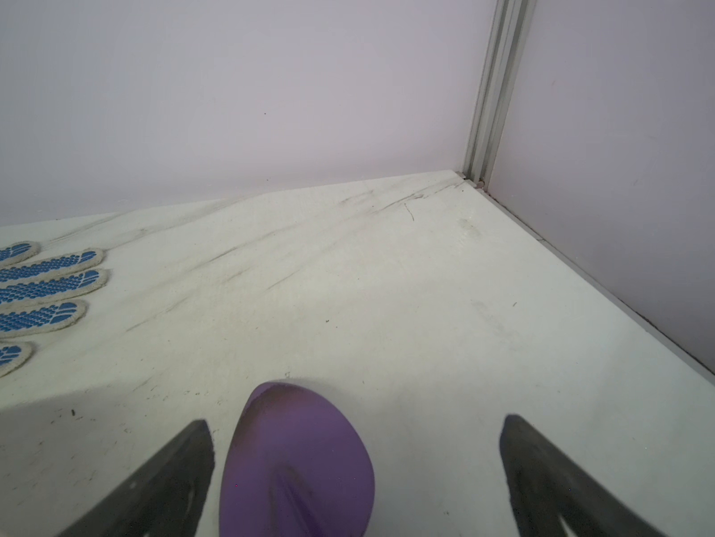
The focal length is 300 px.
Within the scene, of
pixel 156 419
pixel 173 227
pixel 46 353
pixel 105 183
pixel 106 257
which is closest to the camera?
pixel 156 419

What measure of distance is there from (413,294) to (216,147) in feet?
0.956

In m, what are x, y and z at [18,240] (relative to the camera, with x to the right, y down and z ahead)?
(-0.349, -0.027, 0.301)

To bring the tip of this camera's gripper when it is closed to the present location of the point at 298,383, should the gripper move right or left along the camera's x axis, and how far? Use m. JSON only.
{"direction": "left", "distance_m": 0.036}

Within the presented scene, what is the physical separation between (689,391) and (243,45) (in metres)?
0.458

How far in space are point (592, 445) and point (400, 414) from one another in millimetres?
104

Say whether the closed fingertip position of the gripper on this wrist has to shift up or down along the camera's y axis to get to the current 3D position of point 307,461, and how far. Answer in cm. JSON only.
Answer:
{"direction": "down", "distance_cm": 3.0}

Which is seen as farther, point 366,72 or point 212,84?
point 366,72

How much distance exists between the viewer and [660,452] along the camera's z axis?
167mm

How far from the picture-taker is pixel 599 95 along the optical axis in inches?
11.26

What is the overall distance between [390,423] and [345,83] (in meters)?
0.348

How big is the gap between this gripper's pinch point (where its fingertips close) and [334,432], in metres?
0.053

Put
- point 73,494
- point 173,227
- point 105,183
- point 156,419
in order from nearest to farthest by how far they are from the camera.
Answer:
point 73,494 → point 156,419 → point 173,227 → point 105,183

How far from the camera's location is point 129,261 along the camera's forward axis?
280 mm

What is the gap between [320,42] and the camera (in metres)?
0.332

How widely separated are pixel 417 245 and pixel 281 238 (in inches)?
5.51

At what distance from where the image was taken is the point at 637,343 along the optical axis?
0.726ft

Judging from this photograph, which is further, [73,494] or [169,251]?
[169,251]

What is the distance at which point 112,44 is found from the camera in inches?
11.28

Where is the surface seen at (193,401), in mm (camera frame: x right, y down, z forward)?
(-100, 75, 182)

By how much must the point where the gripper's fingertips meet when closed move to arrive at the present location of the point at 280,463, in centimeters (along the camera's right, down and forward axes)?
(-3.3, 3.2, 3.9)

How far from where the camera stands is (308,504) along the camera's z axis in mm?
122

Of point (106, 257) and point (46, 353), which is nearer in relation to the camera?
point (46, 353)

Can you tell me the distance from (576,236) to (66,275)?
49.9cm

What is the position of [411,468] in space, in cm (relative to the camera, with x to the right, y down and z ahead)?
(2.8, 9.5, 15.7)

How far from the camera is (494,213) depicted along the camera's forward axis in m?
0.357

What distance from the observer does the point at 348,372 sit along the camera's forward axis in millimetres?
199
